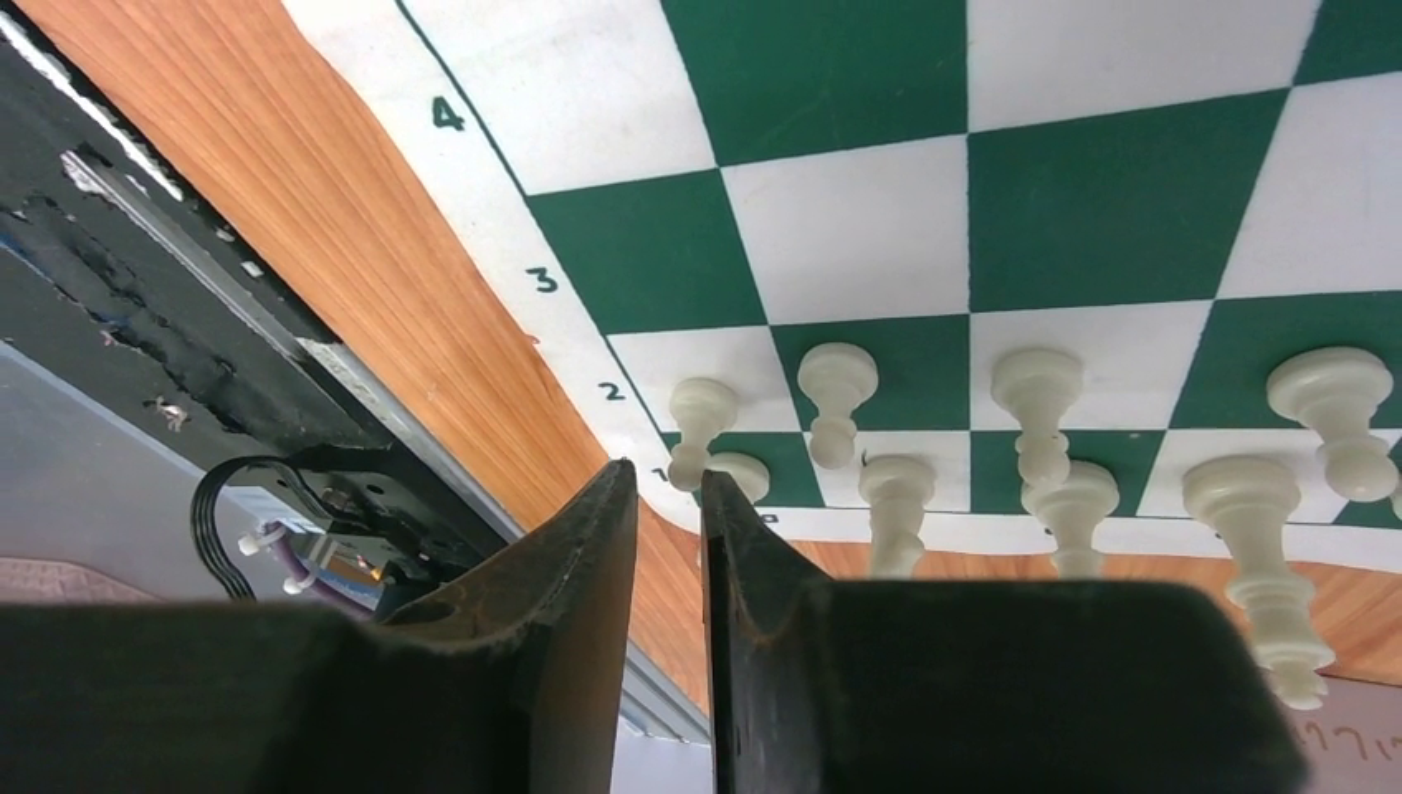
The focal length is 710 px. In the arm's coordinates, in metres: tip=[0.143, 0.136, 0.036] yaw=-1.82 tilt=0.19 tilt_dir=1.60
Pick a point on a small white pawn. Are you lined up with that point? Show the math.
Small white pawn: pixel (1331, 387)
Spot straight below the gripper: (683, 403)
Offset right in the picture ≈ 0.111 m
Offset up in the picture ≈ 0.035 m
Picture right, in the arm's axes = (cos(yaw), sin(yaw)) = (cos(-1.82), sin(-1.82)) = (-0.247, -0.969)
Picture up, in the arm's axes = (-sin(yaw), cos(yaw)) = (0.969, -0.247)
Move = offset right × picture right + offset up × picture up = 0.111 × (-0.247, -0.969) + 0.035 × (0.969, -0.247) = (0.006, -0.116) m
New position = tip + move = (0.143, 0.136) + (0.006, -0.116) = (0.149, 0.020) m
Length of the move = √(0.006² + (-0.116)²) = 0.116 m
Lined up (within 0.02 m)? 0.116 ≥ 0.02, so no
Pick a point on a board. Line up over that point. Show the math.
Board: pixel (941, 182)
Spot straight below the gripper: (683, 403)
Offset right in the picture ≈ 0.040 m
Offset up in the picture ≈ 0.064 m
Picture right, in the arm's axes = (cos(yaw), sin(yaw)) = (cos(-1.82), sin(-1.82)) = (-0.247, -0.969)
Picture up, in the arm's axes = (-sin(yaw), cos(yaw)) = (0.969, -0.247)
Move = offset right × picture right + offset up × picture up = 0.040 × (-0.247, -0.969) + 0.064 × (0.969, -0.247) = (0.052, -0.055) m
New position = tip + move = (0.143, 0.136) + (0.052, -0.055) = (0.195, 0.081) m
Length of the move = √(0.052² + (-0.055)²) = 0.076 m
Lined up before moving (within 0.02 m)? 0.076 ≥ 0.02, so no
